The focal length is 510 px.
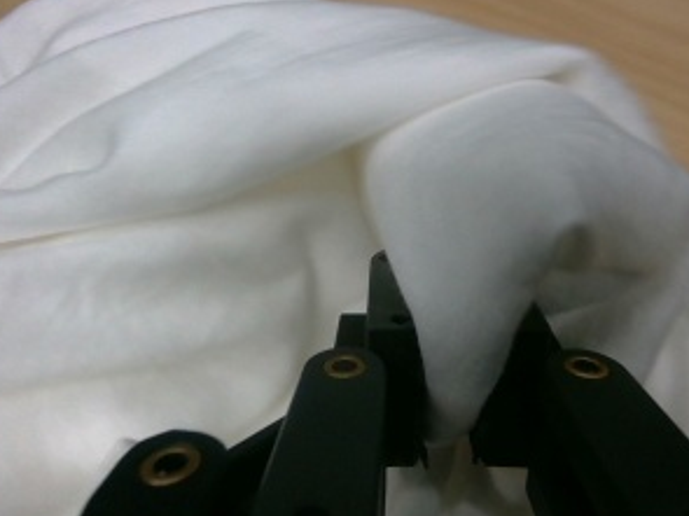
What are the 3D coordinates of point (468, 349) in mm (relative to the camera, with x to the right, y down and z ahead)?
(21, 16, 85)

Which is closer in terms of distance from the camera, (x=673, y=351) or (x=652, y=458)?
(x=652, y=458)

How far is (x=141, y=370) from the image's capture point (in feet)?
0.465

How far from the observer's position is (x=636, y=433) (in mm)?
55

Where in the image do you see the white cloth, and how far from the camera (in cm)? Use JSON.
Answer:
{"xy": [181, 162], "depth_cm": 14.0}

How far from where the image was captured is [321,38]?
164 millimetres

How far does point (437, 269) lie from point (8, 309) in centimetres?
12.1

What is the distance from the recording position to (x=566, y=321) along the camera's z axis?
0.370 ft

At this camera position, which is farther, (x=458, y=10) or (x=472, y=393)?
(x=458, y=10)

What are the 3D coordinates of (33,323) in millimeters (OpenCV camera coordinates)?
(-85, 18, 146)

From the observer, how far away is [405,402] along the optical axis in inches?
3.24

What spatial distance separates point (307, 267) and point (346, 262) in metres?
0.013

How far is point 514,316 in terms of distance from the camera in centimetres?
8.8

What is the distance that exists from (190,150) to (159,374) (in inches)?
2.45

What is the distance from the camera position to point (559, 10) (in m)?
0.256

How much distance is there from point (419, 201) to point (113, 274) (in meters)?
0.092

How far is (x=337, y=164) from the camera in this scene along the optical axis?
0.162m

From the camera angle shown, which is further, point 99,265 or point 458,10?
point 458,10
